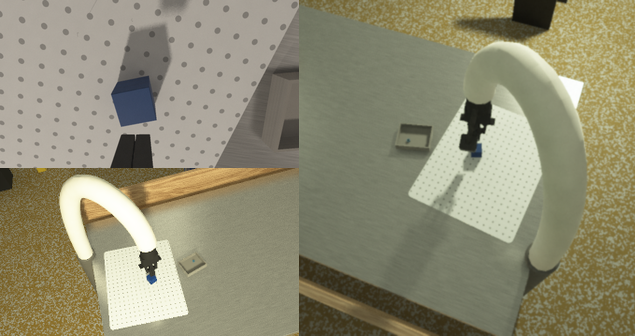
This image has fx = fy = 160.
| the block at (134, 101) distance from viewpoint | 5 inches. |
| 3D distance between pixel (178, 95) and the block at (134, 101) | 2 inches. |
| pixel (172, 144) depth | 8 inches. |
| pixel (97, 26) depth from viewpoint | 6 inches. |
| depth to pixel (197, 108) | 7 inches. |
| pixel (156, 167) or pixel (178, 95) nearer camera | Pixel (178, 95). |
